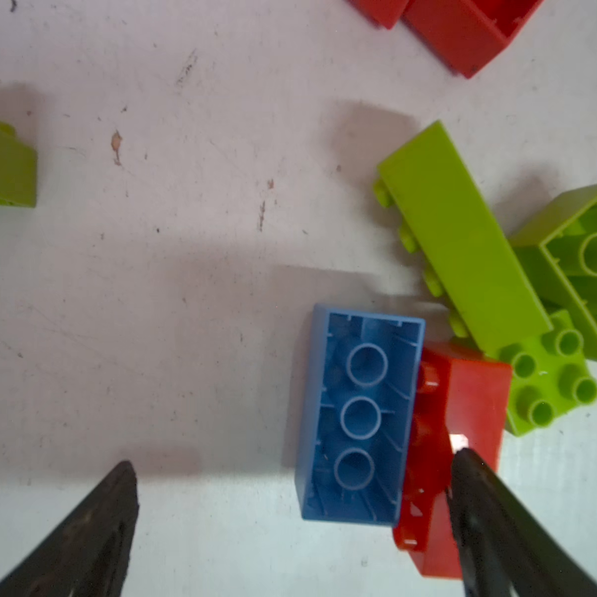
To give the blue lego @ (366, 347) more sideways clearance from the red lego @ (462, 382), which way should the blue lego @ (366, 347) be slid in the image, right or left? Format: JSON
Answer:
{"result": "left"}
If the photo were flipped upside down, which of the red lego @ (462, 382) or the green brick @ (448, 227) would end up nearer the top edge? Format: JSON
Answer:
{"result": "the red lego"}
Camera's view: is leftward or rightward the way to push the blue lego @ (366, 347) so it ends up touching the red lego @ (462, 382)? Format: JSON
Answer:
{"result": "rightward"}
